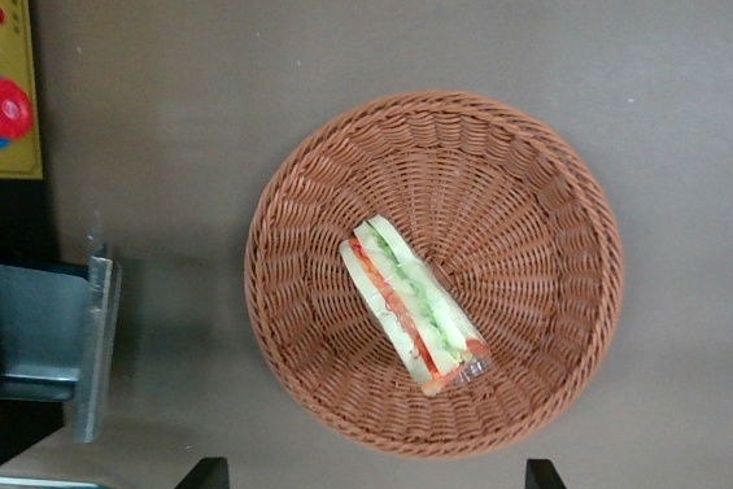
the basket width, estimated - 29.1 cm
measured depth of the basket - 39.8 cm
